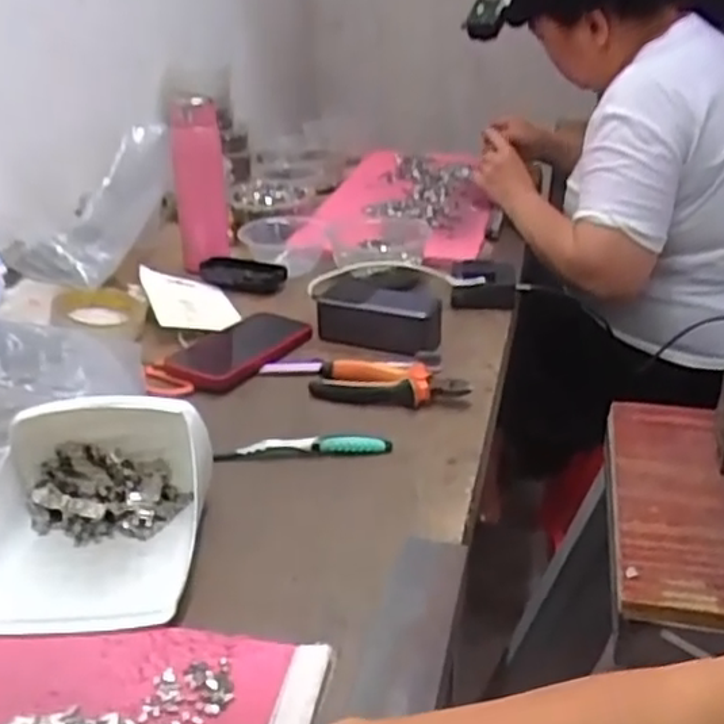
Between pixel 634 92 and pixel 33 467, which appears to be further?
pixel 634 92

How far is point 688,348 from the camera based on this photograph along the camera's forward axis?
3.739ft

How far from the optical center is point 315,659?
48.3 cm

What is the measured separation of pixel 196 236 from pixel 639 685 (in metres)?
0.98

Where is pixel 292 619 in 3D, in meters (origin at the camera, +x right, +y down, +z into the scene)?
(-0.045, 0.168, 0.533)

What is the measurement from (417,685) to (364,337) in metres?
0.46

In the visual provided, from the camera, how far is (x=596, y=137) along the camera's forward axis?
1075 millimetres

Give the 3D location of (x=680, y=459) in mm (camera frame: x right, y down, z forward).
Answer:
(299, 92, 762)

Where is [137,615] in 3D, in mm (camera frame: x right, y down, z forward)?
(-143, 161, 523)

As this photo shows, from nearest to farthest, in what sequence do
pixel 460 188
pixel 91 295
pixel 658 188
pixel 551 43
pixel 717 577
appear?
1. pixel 717 577
2. pixel 91 295
3. pixel 658 188
4. pixel 551 43
5. pixel 460 188

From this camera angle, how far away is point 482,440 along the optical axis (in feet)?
2.37

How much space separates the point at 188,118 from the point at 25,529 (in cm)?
59.6

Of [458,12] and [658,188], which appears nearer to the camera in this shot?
[658,188]

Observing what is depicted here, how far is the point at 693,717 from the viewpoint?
368 millimetres

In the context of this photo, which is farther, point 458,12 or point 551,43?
point 458,12

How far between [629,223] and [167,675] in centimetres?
80.5

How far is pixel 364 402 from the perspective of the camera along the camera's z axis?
0.78 metres

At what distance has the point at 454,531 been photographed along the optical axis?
1.989 feet

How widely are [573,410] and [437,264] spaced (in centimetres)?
34.2

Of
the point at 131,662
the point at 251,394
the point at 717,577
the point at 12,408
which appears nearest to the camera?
the point at 131,662

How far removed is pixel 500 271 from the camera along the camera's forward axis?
3.193ft

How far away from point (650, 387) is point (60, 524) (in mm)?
866

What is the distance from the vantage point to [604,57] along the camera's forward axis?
1.16 m
